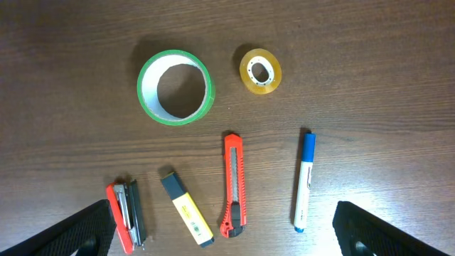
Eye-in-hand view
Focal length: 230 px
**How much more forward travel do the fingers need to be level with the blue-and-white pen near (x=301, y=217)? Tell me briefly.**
Still 7 inches.

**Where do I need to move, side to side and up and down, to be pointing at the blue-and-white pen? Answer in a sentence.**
Move 4 inches to the right and 7 inches down to align with the blue-and-white pen.

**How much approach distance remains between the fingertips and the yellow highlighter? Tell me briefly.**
Close to 7 inches.

